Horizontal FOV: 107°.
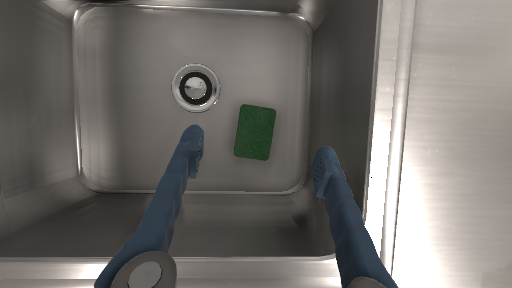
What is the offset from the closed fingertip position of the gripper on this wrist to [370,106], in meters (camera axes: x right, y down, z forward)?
(0.120, -0.047, 0.029)

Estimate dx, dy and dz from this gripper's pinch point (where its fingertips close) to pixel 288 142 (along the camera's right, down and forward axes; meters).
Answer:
(0.060, -0.010, 0.200)

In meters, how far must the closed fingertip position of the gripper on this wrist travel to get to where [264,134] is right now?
0.166

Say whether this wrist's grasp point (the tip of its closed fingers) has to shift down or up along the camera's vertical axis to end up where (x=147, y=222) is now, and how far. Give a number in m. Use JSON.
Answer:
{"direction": "down", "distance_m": 0.026}

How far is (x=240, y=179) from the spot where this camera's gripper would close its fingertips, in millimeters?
214

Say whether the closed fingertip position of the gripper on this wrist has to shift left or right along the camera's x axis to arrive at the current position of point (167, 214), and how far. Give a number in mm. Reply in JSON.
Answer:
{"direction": "left", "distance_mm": 43}

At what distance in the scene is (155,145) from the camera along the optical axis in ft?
1.200

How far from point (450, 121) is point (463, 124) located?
16 millimetres

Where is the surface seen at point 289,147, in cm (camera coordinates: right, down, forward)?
(6.6, 0.7, 37.7)

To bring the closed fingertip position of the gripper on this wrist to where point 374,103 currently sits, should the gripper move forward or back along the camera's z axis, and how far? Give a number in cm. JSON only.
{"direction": "forward", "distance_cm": 2.7}

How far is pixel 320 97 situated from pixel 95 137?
41.8cm

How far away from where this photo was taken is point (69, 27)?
0.337 meters

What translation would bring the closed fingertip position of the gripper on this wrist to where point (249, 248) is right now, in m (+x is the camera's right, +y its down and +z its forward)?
(-0.011, 0.117, 0.051)

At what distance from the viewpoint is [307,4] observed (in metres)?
0.325

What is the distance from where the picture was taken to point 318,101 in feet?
1.096

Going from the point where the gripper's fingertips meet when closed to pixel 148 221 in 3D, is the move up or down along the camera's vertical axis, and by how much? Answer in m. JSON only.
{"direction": "down", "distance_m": 0.026}

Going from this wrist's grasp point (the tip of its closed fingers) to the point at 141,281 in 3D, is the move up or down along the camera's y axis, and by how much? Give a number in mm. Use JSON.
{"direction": "down", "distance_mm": 35}

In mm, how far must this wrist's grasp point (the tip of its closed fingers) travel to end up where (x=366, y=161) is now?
124

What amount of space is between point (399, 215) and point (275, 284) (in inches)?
6.27

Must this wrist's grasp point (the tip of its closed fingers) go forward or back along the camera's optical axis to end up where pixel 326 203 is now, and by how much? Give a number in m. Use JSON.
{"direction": "back", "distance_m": 0.041}
